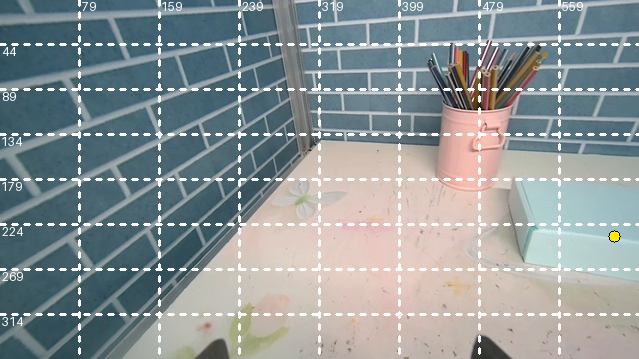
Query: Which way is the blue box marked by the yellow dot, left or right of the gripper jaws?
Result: Right
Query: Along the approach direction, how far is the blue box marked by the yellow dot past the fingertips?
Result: 6.2 in
